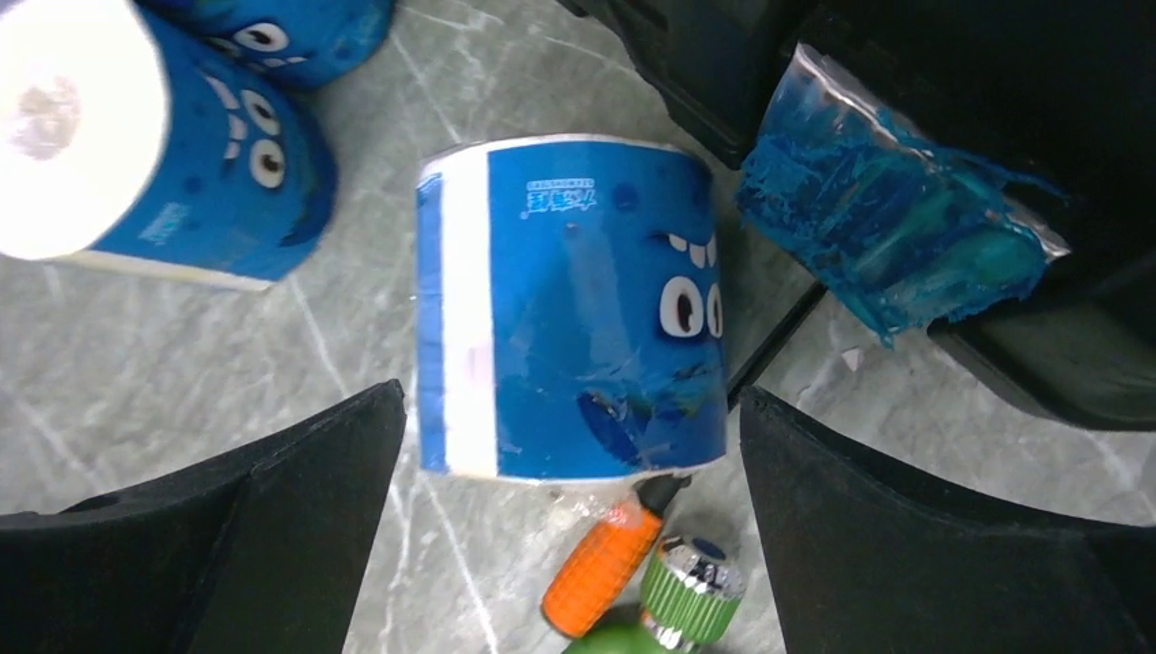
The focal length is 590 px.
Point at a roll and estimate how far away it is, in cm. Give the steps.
Position in the image: (571, 375)
Endpoints: (567, 135), (573, 481)
Size in the image = sqrt((573 - 567)**2 + (481 - 135)**2) = 346 px
Physical size ~ 10.0 cm
Distance from the camera = focal length * physical size / size in the image = 590 * 10.0 / 346 = 17.1 cm
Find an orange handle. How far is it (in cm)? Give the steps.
Position in the image: (596, 572)
Endpoints: (574, 549), (625, 586)
Size in the image = sqrt((625 - 574)**2 + (586 - 549)**2) = 63 px
Physical size ~ 2.6 cm
Distance from the camera = focal length * physical size / size in the image = 590 * 2.6 / 63 = 24.3 cm
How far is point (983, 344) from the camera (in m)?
0.14
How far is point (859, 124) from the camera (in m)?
0.12
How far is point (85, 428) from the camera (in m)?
0.34
